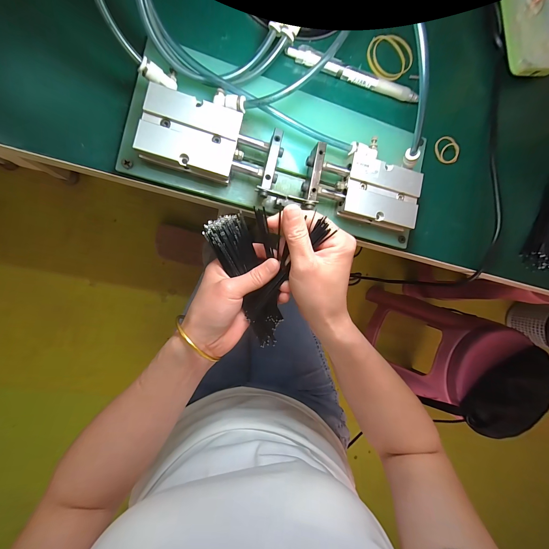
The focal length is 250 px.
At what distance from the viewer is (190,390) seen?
0.249 meters

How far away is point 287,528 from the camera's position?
0.560 ft

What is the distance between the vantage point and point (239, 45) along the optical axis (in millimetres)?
231

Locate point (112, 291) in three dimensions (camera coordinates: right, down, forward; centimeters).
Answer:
(-59.4, 6.3, 90.8)

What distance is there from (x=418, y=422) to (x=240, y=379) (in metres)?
0.310

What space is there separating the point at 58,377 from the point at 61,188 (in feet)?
2.222

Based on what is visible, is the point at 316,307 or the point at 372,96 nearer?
the point at 316,307

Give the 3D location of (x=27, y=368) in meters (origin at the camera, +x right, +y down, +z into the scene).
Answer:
(-0.874, 0.332, 0.878)

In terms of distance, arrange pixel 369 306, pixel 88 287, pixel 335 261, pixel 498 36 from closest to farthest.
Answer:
1. pixel 335 261
2. pixel 498 36
3. pixel 88 287
4. pixel 369 306

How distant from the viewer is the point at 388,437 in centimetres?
26.3

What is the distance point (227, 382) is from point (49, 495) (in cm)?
25.9

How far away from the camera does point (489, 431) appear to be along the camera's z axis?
0.590 m

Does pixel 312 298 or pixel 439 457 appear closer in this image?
pixel 312 298

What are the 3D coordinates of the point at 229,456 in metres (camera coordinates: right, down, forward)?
(-0.051, 0.205, 0.279)

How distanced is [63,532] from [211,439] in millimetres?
142

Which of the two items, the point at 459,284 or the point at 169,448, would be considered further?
the point at 459,284

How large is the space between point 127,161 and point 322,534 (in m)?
0.312

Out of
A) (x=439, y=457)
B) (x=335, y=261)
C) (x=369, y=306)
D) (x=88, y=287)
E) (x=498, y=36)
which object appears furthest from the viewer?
(x=369, y=306)

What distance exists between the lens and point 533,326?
3.626 ft

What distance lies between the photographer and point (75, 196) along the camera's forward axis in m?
0.855

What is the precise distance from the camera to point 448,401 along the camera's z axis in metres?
0.661

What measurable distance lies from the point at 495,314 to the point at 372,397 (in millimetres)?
1398

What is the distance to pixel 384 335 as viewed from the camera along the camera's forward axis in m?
1.257
